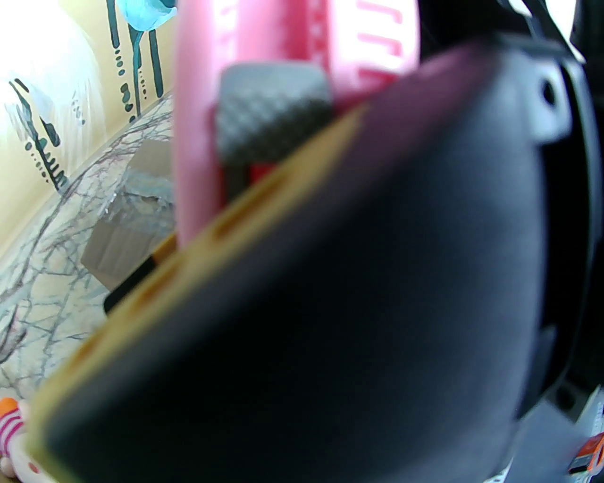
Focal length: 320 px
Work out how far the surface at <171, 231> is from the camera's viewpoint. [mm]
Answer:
218 mm.
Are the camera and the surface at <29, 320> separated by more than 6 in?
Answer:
Yes.
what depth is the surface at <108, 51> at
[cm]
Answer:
Its depth is about 40.9 cm.
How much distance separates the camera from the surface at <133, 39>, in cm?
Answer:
44.3 cm from the camera.
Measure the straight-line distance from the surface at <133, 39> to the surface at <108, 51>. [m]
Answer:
My estimate is 0.060 m.
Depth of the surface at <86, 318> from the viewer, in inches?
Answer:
The surface at <86, 318> sits about 13.1 in away.
